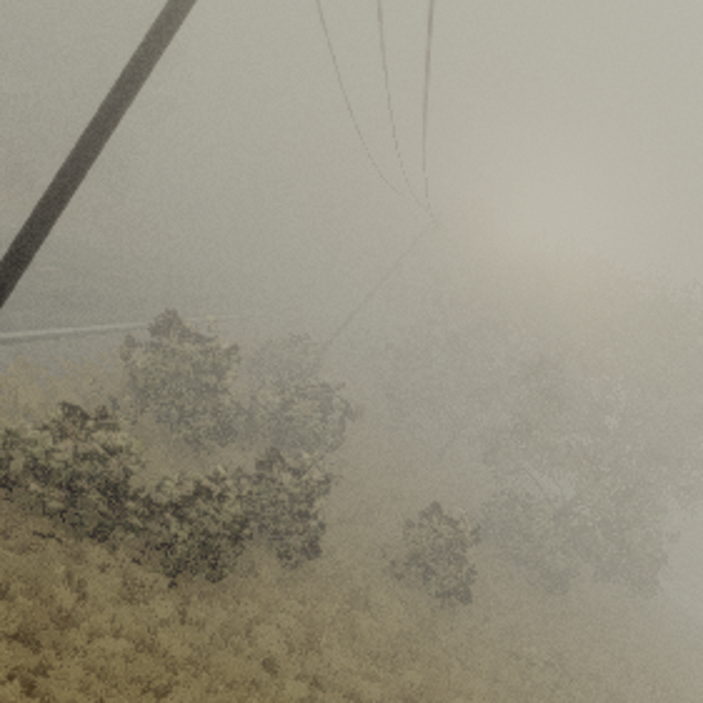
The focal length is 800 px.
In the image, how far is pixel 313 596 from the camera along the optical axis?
1929 centimetres

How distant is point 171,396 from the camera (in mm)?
23454

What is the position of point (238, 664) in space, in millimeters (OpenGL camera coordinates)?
(-2024, -5816, -14708)

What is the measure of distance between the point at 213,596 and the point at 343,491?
13.4 meters

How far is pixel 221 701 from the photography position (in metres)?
13.7

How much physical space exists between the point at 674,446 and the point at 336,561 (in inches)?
745

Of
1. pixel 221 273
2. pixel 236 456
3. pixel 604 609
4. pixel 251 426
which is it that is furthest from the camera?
pixel 221 273

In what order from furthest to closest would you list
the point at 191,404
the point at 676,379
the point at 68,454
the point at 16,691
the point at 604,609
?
the point at 604,609
the point at 676,379
the point at 191,404
the point at 68,454
the point at 16,691

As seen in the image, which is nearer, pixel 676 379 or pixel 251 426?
pixel 251 426

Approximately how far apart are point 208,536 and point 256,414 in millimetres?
9746

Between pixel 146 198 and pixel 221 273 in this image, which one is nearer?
pixel 221 273

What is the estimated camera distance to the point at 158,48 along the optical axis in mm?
9769

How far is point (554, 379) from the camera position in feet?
114

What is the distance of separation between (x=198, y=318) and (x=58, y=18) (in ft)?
63.7

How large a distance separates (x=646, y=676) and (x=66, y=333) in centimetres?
2405

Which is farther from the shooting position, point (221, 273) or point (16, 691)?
point (221, 273)
